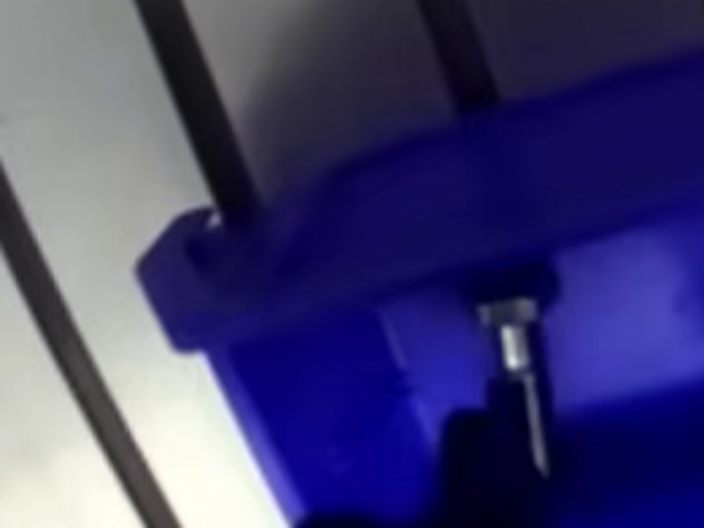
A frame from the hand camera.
How far from the camera would you say the spot at (x=378, y=373) is?
20.2 centimeters, roughly.

What's the depth of the spot at (x=20, y=462) in this frame?
About 23.2 centimeters.

Give the depth of the spot at (x=306, y=338) relative to the camera.
Looks like 18.6 centimeters.

Which object, the spot at (x=530, y=502) or the spot at (x=551, y=410), has more distance to the camera?
Looks like the spot at (x=551, y=410).

Say the depth of the spot at (x=583, y=257).
That's 19.4 centimeters.

